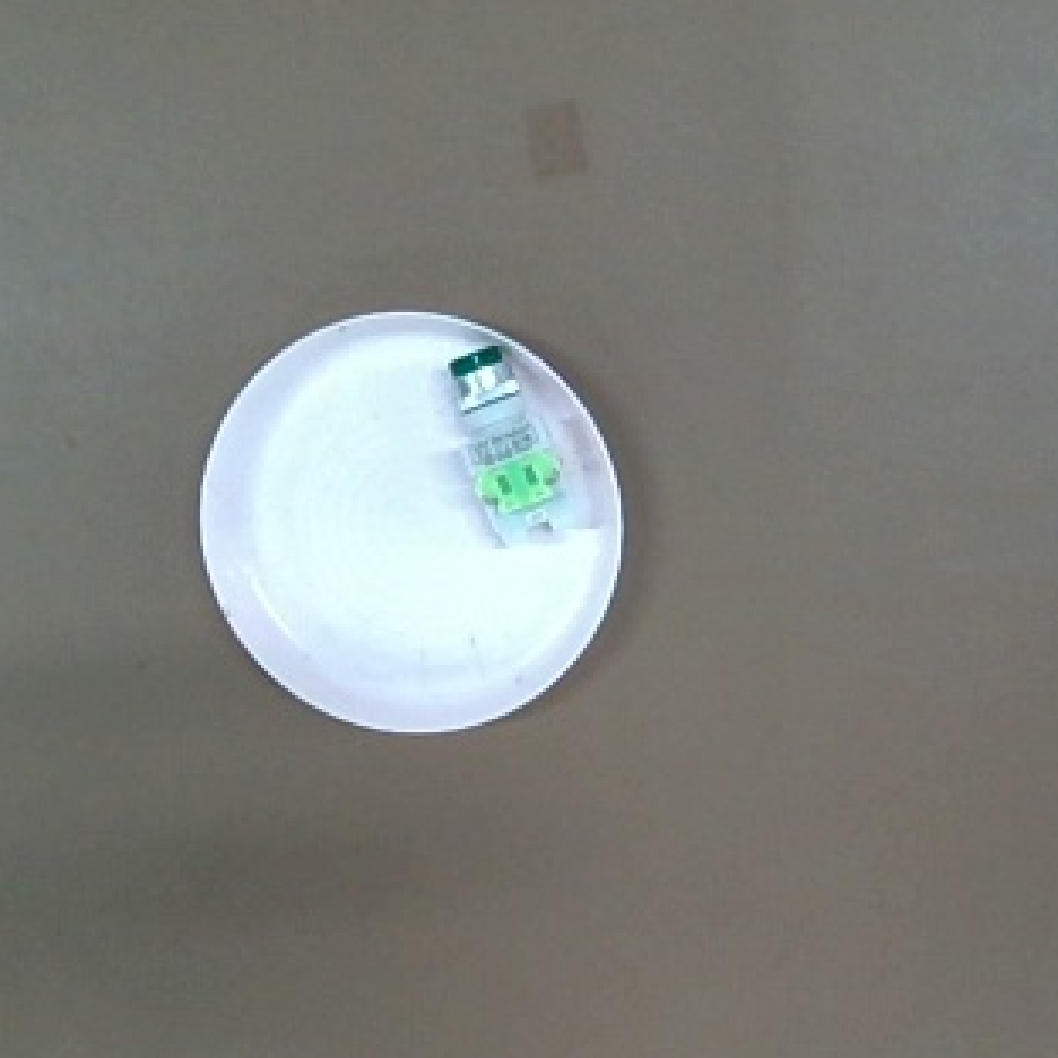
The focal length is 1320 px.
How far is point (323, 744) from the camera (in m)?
0.61
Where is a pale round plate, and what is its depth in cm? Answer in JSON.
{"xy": [367, 584], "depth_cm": 59.6}
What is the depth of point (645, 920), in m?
0.62
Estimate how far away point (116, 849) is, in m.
0.62
